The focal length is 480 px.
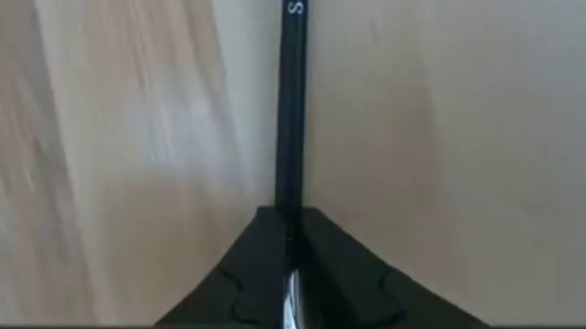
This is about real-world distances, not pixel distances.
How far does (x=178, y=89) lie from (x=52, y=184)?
4.0 cm

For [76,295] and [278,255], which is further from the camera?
[76,295]

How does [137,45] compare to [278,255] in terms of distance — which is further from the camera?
[137,45]

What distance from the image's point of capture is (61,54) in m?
0.112

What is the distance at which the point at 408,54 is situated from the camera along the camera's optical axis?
10.8cm

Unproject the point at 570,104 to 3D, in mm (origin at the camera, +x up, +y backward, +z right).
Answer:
(13, -107, 59)

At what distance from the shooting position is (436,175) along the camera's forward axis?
0.110 meters

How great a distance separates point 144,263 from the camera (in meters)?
0.115

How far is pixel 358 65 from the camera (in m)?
0.109

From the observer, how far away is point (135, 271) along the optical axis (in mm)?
115

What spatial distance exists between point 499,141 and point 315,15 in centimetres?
4.9

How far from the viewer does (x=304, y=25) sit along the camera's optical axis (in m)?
0.107

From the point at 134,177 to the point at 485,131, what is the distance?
0.265ft

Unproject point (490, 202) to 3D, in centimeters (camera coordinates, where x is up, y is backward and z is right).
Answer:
(-0.8, -10.9, 4.3)

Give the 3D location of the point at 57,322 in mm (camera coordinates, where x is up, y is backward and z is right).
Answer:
(-40, -117, -60)

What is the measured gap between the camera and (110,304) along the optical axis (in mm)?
116

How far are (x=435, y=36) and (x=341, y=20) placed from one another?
21mm

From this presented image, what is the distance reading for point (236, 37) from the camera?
0.360 ft

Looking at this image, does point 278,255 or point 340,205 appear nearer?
point 278,255

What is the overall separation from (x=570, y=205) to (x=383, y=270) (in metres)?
0.056

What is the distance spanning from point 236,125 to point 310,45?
25 mm
